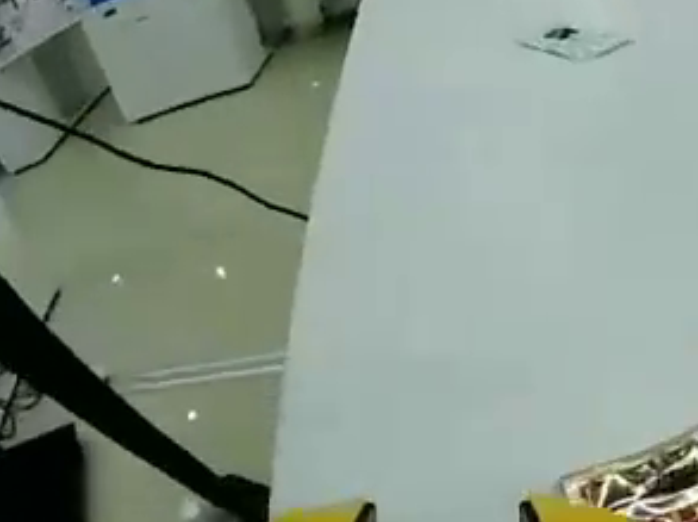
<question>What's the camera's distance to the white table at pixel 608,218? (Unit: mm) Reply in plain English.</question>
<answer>The distance from the camera to the white table at pixel 608,218 is 193 millimetres.</answer>
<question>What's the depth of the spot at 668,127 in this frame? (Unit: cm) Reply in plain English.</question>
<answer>The spot at 668,127 has a depth from the camera of 22.6 centimetres.</answer>
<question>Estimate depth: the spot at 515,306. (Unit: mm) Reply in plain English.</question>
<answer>Seen from the camera, the spot at 515,306 lies at a depth of 176 millimetres.</answer>
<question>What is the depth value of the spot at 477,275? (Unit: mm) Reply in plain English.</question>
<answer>The spot at 477,275 lies at roughly 192 millimetres from the camera.</answer>
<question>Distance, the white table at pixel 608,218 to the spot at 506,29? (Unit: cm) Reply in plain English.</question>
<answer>The Euclidean distance from the white table at pixel 608,218 to the spot at 506,29 measures 25.0 centimetres.</answer>
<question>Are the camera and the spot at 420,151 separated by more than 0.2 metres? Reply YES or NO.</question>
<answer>YES</answer>
